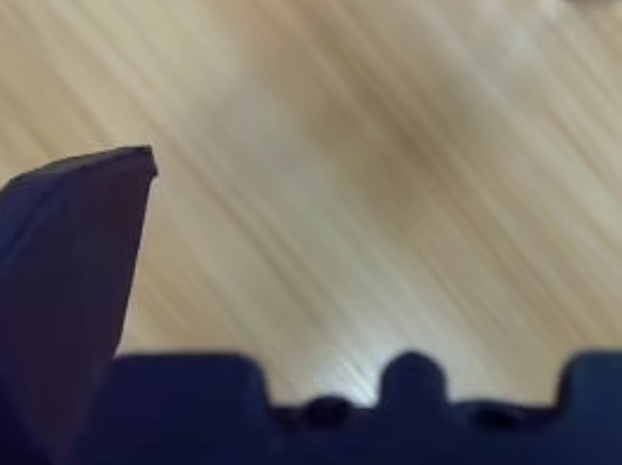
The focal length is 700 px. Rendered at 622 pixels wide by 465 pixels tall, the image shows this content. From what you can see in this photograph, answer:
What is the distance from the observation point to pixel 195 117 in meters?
0.324

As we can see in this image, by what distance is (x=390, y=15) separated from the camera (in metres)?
0.329

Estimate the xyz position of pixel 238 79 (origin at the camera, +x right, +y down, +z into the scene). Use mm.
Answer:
(-33, -70, 326)

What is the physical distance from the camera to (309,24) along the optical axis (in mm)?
328

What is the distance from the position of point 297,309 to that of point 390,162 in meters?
0.079

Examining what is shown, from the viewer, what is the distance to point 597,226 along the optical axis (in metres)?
0.325

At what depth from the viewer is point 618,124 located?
0.328 m

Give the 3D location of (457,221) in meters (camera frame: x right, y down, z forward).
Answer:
(0.068, -0.005, 0.324)

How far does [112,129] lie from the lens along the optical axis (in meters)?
0.324

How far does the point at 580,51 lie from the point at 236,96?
6.64 inches

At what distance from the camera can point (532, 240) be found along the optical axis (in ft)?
1.061

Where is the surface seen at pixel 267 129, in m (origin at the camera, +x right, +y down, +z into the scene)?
(-0.020, -0.047, 0.325)

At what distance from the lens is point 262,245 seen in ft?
1.054

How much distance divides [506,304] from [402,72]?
120 millimetres

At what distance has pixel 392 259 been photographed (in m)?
0.322

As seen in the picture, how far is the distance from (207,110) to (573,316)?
19.4 cm

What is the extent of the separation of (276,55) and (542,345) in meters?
0.183

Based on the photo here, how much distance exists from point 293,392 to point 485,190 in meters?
0.126
